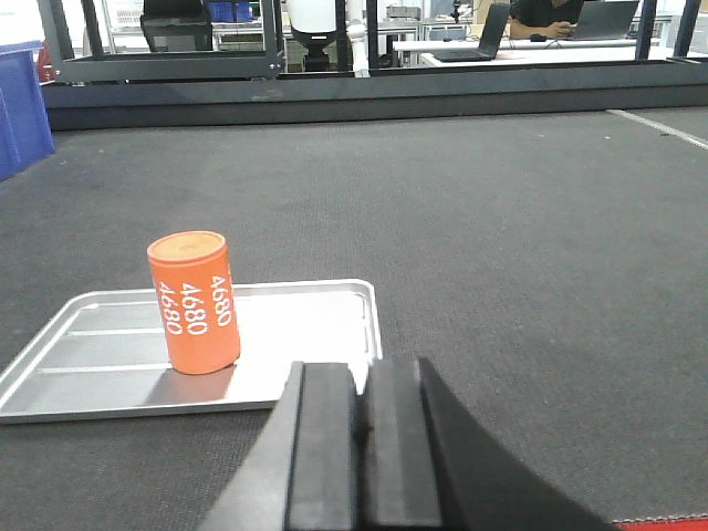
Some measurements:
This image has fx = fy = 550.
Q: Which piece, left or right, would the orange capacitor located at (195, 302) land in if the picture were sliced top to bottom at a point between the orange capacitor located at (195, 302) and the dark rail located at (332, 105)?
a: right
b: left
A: b
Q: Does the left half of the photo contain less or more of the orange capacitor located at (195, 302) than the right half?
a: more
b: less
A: a
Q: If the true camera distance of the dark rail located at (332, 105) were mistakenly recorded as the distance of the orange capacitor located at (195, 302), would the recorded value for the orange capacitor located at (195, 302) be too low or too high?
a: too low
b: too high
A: b
